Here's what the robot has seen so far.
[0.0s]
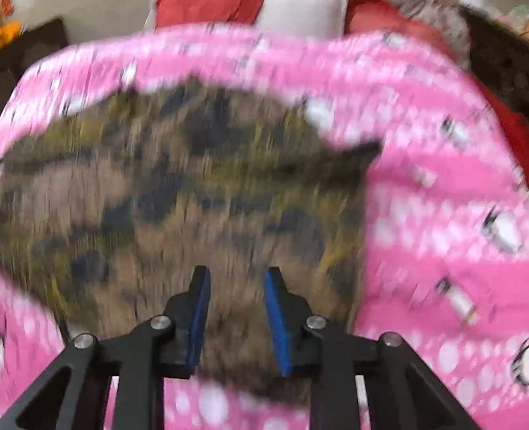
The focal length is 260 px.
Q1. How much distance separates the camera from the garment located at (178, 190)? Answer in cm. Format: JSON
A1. {"result_cm": 20.4}

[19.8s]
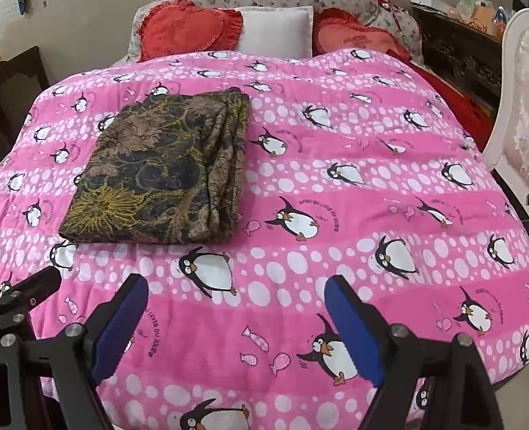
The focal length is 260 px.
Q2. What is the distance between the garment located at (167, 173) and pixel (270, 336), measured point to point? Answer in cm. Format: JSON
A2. {"result_cm": 19.4}

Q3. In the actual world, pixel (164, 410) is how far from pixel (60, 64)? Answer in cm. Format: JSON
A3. {"result_cm": 197.1}

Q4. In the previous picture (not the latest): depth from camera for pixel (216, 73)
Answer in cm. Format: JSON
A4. {"result_cm": 29.6}

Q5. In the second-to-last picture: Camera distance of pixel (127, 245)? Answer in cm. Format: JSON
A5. {"result_cm": 17.1}

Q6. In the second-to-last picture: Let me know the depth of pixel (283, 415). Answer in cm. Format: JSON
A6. {"result_cm": 10.8}

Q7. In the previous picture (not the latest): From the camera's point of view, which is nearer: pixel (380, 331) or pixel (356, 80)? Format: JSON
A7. {"result": "pixel (380, 331)"}

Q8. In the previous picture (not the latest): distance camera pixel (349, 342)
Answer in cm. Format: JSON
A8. {"result_cm": 6.9}

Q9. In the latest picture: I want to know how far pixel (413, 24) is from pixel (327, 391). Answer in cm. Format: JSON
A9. {"result_cm": 133.5}

